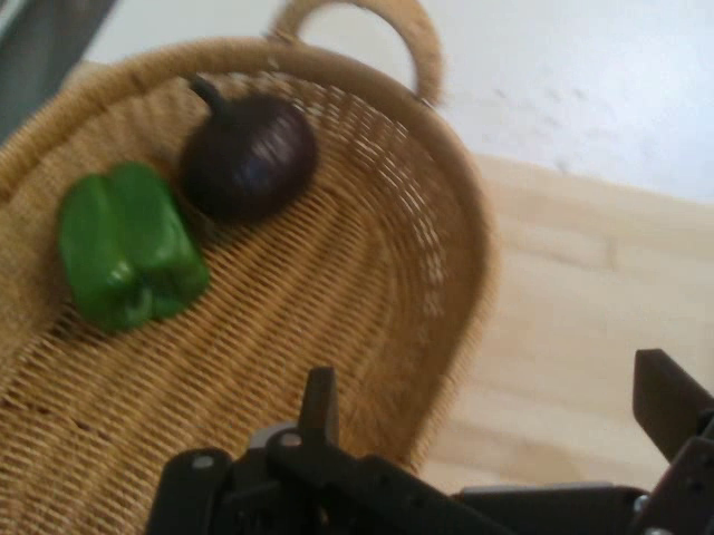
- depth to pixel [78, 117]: 380 millimetres
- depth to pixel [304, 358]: 379 millimetres
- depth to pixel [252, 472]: 125 millimetres
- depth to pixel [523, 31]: 514 millimetres
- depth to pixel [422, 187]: 396 millimetres
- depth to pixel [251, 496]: 116 millimetres
